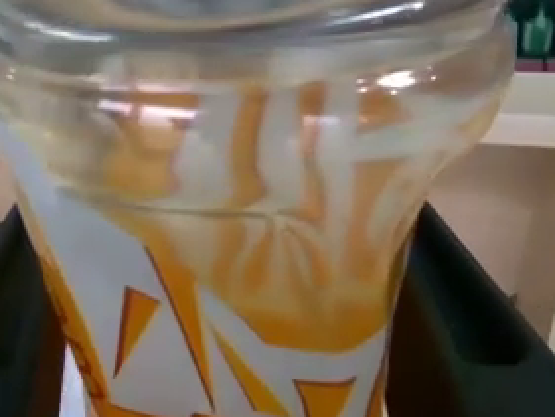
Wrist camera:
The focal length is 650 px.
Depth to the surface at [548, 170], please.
48.3 cm
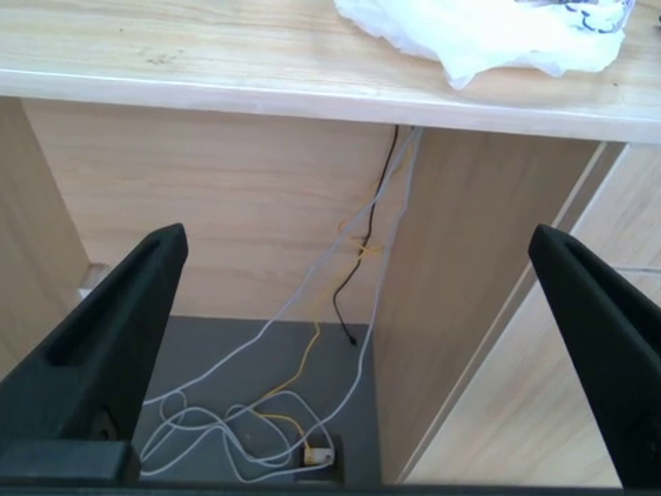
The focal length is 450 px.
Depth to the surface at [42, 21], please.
34.5 cm
